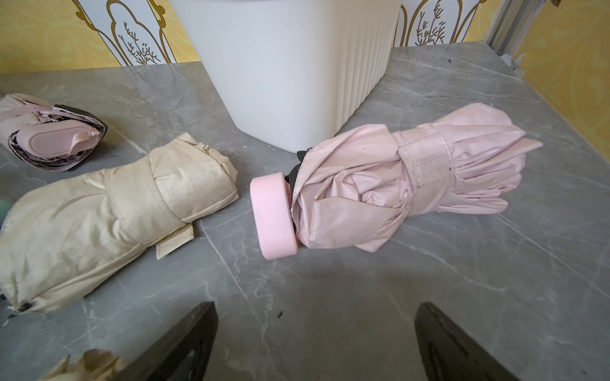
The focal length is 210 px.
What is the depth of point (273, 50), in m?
0.148
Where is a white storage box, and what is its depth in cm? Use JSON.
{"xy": [289, 83], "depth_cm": 16.5}
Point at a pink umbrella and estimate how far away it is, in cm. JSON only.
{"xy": [412, 178], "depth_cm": 13.8}
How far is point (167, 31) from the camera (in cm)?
39.5
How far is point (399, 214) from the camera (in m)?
0.143
